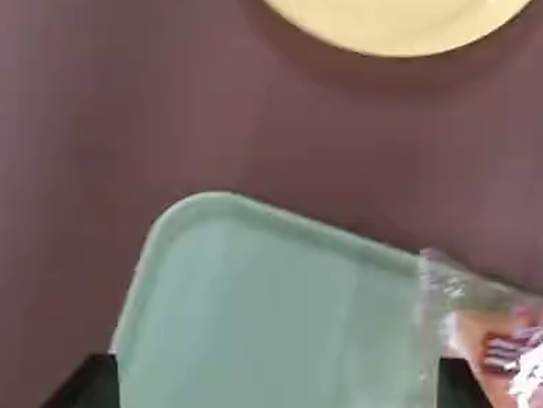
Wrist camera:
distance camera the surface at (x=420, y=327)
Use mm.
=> About 286 mm
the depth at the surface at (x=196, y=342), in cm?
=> About 28.3 cm
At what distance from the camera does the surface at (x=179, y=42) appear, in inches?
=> About 10.8 in
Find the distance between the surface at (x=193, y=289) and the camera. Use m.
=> About 0.281 m
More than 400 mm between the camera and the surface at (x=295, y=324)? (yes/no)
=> No
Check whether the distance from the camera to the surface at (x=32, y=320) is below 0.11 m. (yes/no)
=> No
